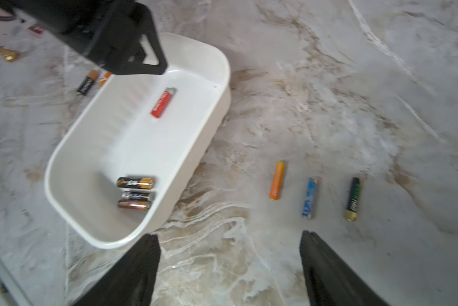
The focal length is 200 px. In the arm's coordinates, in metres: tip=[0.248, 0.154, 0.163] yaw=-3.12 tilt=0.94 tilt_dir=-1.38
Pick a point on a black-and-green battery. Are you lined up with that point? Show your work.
Black-and-green battery: at (356, 185)
Where the gripper would land, going straight down: (260, 238)
Gap right in the picture: about 0.108 m
Gap up in the picture: about 0.050 m
Picture right, in the arm's axes = (cos(yaw), sin(yaw)) = (cos(-3.12), sin(-3.12)) = (-1.000, -0.022)
Picture up, in the arm's axes = (-sin(yaw), cos(yaw)) = (0.022, -1.000)
Move = gap right * picture right + gap up * picture up = 0.108 * (-1.000, -0.022) + 0.050 * (0.022, -1.000) = (-0.107, -0.052) m
Target = tip + move = (0.248, 0.154) + (-0.107, -0.052) = (0.141, 0.102) m
Length of the move = sqrt((-0.107)^2 + (-0.052)^2) = 0.119 m
Lined up (within 0.02 m)? 0.119 >= 0.02, so no
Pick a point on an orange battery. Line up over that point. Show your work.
Orange battery: at (275, 187)
Where the gripper would land, going straight down: (260, 238)
Gap right in the picture: about 0.021 m
Gap up in the picture: about 0.050 m
Picture right, in the arm's axes = (cos(yaw), sin(yaw)) = (cos(-3.12), sin(-3.12)) = (-1.000, -0.022)
Picture up, in the arm's axes = (-sin(yaw), cos(yaw)) = (0.022, -1.000)
Move = gap right * picture right + gap up * picture up = 0.021 * (-1.000, -0.022) + 0.050 * (0.022, -1.000) = (-0.020, -0.050) m
Target = tip + move = (0.248, 0.154) + (-0.020, -0.050) = (0.228, 0.104) m
Length of the move = sqrt((-0.020)^2 + (-0.050)^2) = 0.054 m
Lined up before the move (within 0.02 m)? 0.054 >= 0.02, so no
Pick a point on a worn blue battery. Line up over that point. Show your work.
Worn blue battery: at (313, 184)
Where the gripper would land, going straight down: (260, 238)
Gap right in the picture: about 0.063 m
Gap up in the picture: about 0.052 m
Picture right, in the arm's axes = (cos(yaw), sin(yaw)) = (cos(-3.12), sin(-3.12)) = (-1.000, -0.022)
Picture up, in the arm's axes = (-sin(yaw), cos(yaw)) = (0.022, -1.000)
Move = gap right * picture right + gap up * picture up = 0.063 * (-1.000, -0.022) + 0.052 * (0.022, -1.000) = (-0.062, -0.053) m
Target = tip + move = (0.248, 0.154) + (-0.062, -0.053) = (0.186, 0.101) m
Length of the move = sqrt((-0.062)^2 + (-0.053)^2) = 0.082 m
Lined up before the move (within 0.02 m)? 0.082 >= 0.02, so no
